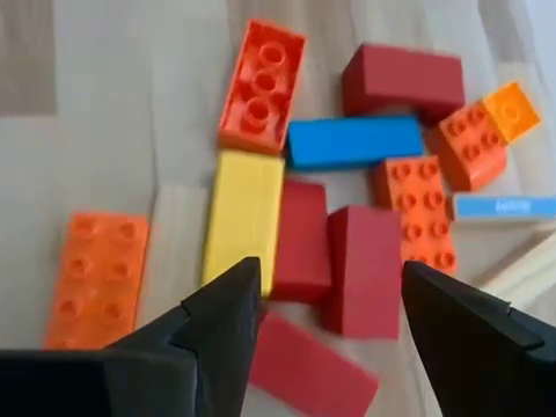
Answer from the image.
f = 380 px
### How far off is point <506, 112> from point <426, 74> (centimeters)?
Close to 6.0 centimeters.

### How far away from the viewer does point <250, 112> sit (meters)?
About 0.187 meters.

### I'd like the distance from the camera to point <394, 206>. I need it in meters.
The depth is 0.190 meters.

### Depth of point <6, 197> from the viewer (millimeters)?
It's 174 millimeters away.

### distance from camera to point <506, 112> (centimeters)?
Close to 21.5 centimeters.

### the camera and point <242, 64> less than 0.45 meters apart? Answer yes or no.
yes

